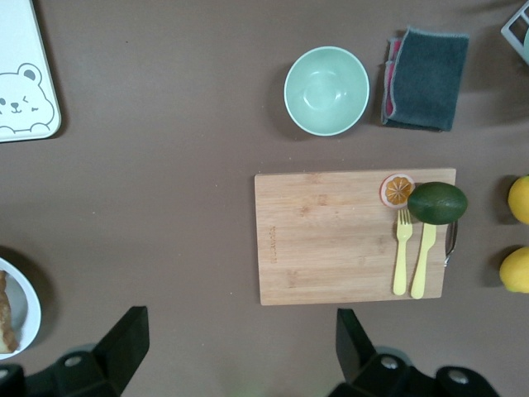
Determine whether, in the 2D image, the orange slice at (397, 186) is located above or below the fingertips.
Above.
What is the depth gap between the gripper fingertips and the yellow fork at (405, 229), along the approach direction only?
36.2 cm.
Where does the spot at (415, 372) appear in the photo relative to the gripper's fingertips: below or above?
Below.
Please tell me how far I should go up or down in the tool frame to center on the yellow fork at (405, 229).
3.2 cm down.
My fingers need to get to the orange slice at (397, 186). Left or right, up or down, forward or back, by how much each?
22.8 cm to the right, 4.0 cm up and 35.8 cm forward.
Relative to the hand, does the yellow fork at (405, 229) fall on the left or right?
Right.
